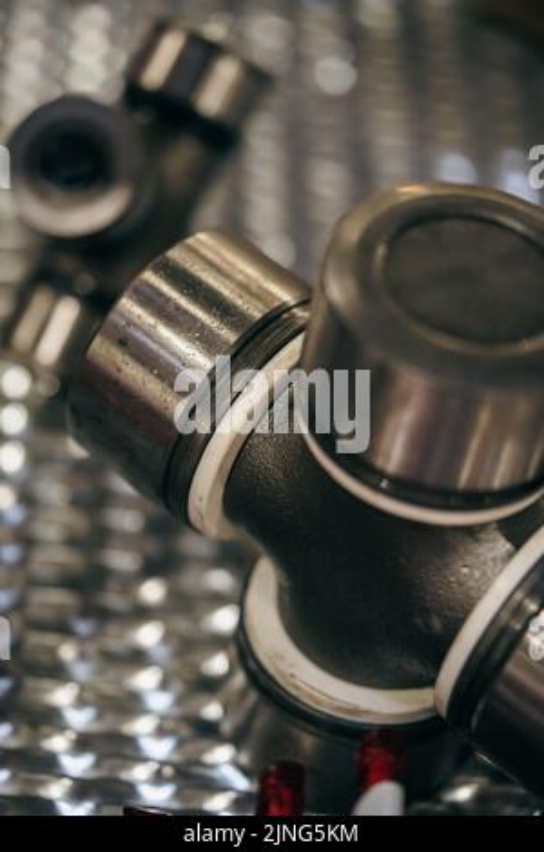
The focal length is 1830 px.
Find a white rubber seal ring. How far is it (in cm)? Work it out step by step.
Position in the image: (234, 445)
Edge pixels: (194, 526), (301, 332)
Apparent size = √((301 − 194)² + (526 − 332)²) = 222 px
Real size ≈ 3.3 cm
Depth = focal length × real size ÷ apparent size = 1830 × 3.3 ÷ 222 = 27.2 cm
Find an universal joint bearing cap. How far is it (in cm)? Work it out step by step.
Position in the image: (173, 348)
Edge pixels: (111, 457), (252, 251)
Apparent size = √((252 − 111)² + (457 − 251)²) = 250 px
Real size ≈ 3.7 cm
Depth = focal length × real size ÷ apparent size = 1830 × 3.7 ÷ 250 = 27.1 cm
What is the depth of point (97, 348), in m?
0.276
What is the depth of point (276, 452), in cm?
26.9
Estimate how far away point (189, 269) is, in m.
0.277
